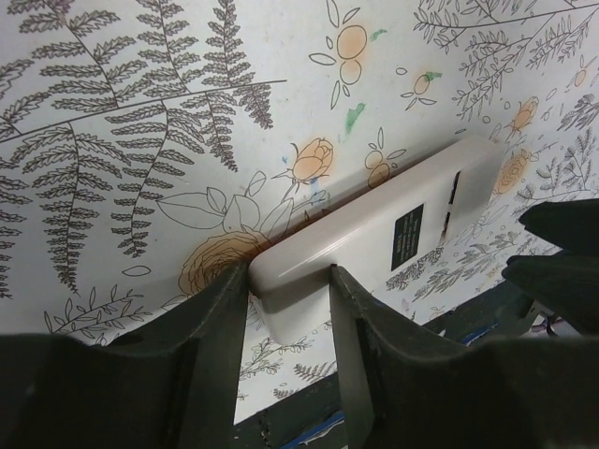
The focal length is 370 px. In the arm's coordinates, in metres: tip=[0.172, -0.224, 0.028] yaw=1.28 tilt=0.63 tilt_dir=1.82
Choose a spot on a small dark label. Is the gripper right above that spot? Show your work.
Small dark label: at (406, 238)
Going straight down, the gripper lands at: (288, 272)
Gap right in the image: about 0.058 m
Gap up in the image: about 0.001 m
Image right, in the arm's axes = (cos(yaw), sin(yaw)) = (cos(1.28), sin(1.28)) = (0.287, 0.958)
Image up, in the arm's axes = (-sin(yaw), cos(yaw)) = (-0.958, 0.287)
Move = gap right * image right + gap up * image up = 0.058 * (0.287, 0.958) + 0.001 * (-0.958, 0.287) = (0.016, 0.056) m
New position = tip + move = (0.172, -0.224) + (0.016, 0.056) = (0.188, -0.168) m
Length of the move = sqrt(0.016^2 + 0.056^2) = 0.058 m
Lined up (within 0.02 m)? 0.058 >= 0.02, so no
